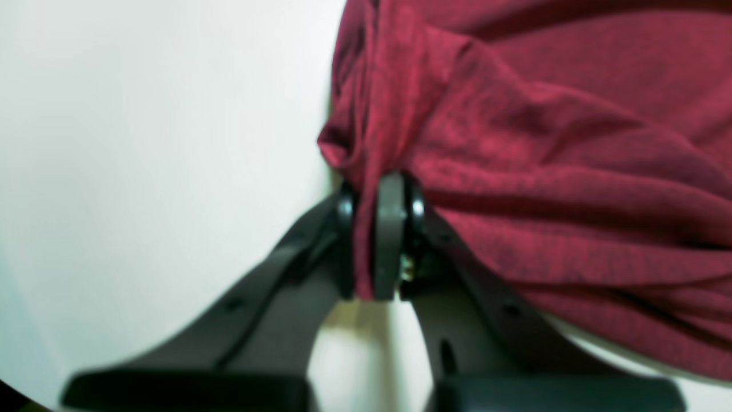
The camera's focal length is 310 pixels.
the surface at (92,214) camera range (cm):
13.5
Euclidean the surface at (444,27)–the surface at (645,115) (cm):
9.2
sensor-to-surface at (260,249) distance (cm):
13.4
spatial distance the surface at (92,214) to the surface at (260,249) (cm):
7.7
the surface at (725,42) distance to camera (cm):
12.4
